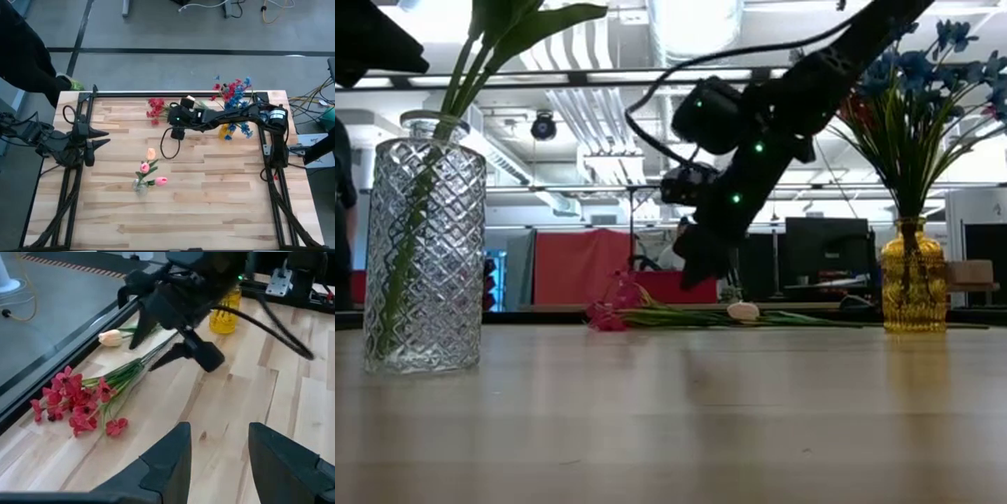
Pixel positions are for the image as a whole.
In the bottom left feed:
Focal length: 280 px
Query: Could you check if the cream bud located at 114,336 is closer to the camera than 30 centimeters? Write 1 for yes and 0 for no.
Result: 0
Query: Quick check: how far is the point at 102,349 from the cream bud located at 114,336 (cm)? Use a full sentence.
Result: A string stretched from the point at 102,349 to the cream bud located at 114,336 would measure 3.7 centimeters.
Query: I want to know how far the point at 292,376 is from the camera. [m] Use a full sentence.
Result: Seen from the camera, the point at 292,376 lies at a depth of 0.503 meters.
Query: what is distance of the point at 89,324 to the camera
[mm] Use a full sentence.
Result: The distance from the camera to the point at 89,324 is 2318 millimeters.
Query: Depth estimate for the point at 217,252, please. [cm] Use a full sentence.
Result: The camera is separated from the point at 217,252 by 32.7 centimeters.
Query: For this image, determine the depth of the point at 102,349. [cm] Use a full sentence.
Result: Measured from the camera, the point at 102,349 is 58.5 centimeters away.
